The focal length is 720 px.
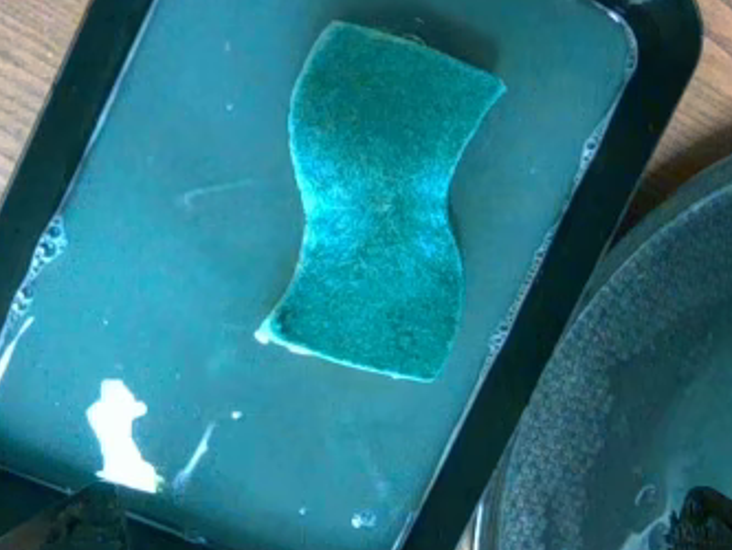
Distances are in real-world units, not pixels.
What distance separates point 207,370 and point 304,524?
0.073 m

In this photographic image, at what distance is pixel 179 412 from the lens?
0.276 metres

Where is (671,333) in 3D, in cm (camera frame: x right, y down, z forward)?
(12.8, 2.4, 29.3)

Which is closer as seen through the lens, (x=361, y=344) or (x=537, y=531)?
(x=361, y=344)

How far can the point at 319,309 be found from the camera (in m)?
0.250

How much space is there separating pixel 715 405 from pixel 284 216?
0.655 ft

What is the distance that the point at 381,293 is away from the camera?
25.2cm

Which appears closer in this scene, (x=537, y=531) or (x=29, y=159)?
(x=29, y=159)

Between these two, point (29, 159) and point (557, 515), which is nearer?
point (29, 159)

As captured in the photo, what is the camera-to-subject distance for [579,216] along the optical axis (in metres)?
0.271

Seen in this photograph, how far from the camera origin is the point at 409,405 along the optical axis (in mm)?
284

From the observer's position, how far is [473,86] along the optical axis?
0.249 metres

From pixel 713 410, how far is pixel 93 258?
0.260 meters

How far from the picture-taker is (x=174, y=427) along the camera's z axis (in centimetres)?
27.7

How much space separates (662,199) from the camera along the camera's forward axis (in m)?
0.289

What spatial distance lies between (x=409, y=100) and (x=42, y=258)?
5.67 inches

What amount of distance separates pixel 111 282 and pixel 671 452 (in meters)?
0.240

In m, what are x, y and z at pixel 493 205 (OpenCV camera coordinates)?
(0.050, -0.027, 0.277)

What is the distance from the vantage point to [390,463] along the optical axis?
0.286 meters

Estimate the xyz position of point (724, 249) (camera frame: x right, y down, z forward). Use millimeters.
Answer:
(149, -11, 289)

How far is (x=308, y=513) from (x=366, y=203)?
127mm
